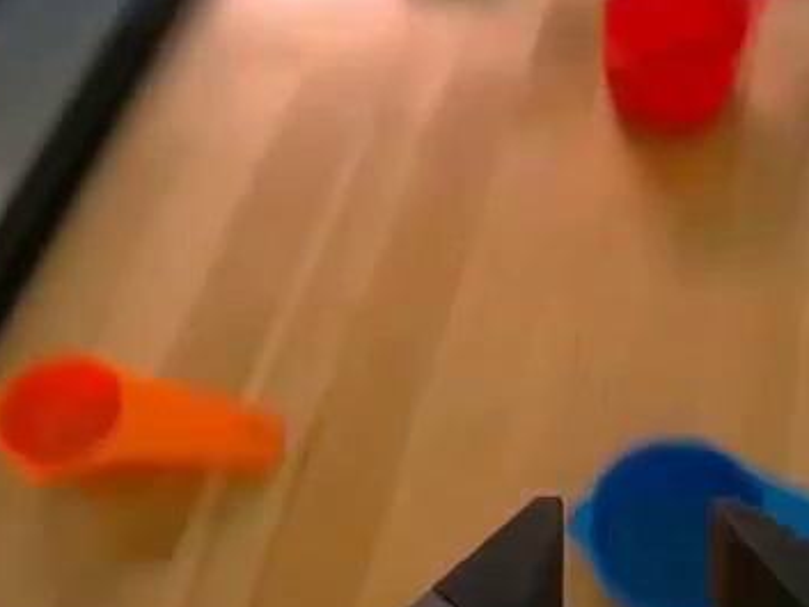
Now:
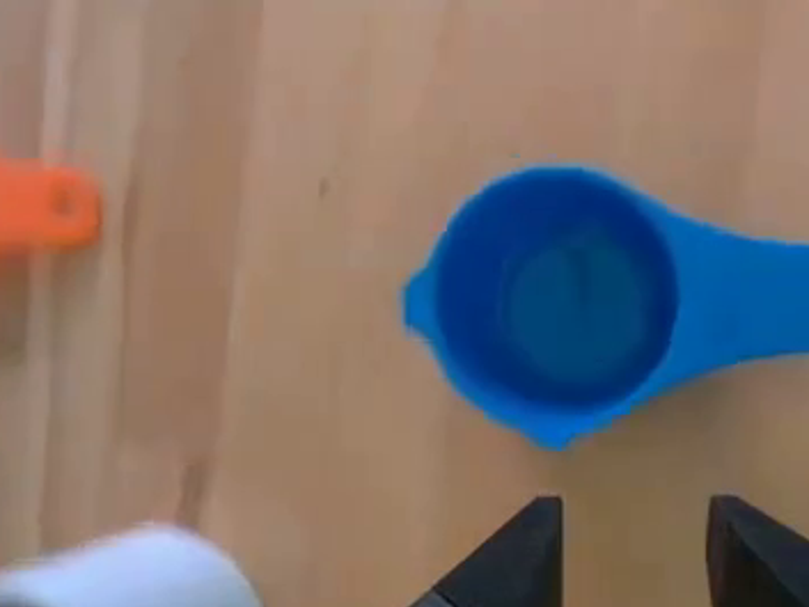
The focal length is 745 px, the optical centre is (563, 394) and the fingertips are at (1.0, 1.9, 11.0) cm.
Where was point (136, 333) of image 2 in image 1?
[286, 548]
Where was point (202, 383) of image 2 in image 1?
[337, 596]
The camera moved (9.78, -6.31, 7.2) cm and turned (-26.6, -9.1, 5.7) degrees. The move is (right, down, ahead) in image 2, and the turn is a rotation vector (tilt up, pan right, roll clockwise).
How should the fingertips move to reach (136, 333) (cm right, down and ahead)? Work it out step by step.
Match in image 1: (286, 548)
Lens distortion: small
With the camera's turn undone = (286, 548) rotated by (26.6, 9.1, -5.7) degrees = (413, 217)
Parallax in x = 413 - 136 = 277 px
Pixels from centre = 413 - 563 = -150 px
Depth = (focal length · move right - pixels from centre · move ahead) / parallax = (745 · 9.78 - (-150) · 7.2) / 277 = (7286.1 - (-1080)) / 277 = 8366.1 / 277 = 30.2 cm
Right of the camera ≈ -17.5 cm
Down from the camera ≈ -2.5 cm
From the fingertips = (right, down, depth) - fingertips = (-17.5, -2.5, 30.2) - (1.0, 1.9, 11.0) = (-18.5, -4.4, 19.2) cm
Is that point where the fingertips would close? no
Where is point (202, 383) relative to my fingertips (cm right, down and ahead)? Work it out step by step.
Match in image 1: (337, 596)
Lens distortion: small
With the camera's turn undone = (337, 596) rotated by (26.6, 9.1, -5.7) degrees = (469, 257)
Parallax in x = 469 - 202 = 267 px
Pixels from centre = 469 - 563 = -94 px
Depth = (focal length · move right - pixels from centre · move ahead) / parallax = (745 · 9.78 - (-94) · 7.2) / 267 = (7286.1 - (-676.8)) / 267 = 7962.9 / 267 = 29.8 cm
Right of the camera = (x - centre x) · depth / focal length = (202 - 563) · 29.8 / 745 = -14.4 cm
Down from the camera = (y - centre y) · depth / focal length = (383 - 394) · 29.8 / 745 = -0.4 cm
From the fingertips = (right, down, depth) - fingertips = (-14.4, -0.4, 29.8) - (1.0, 1.9, 11.0) = (-15.4, -2.3, 18.8) cm
Is that point where the fingertips would close? no
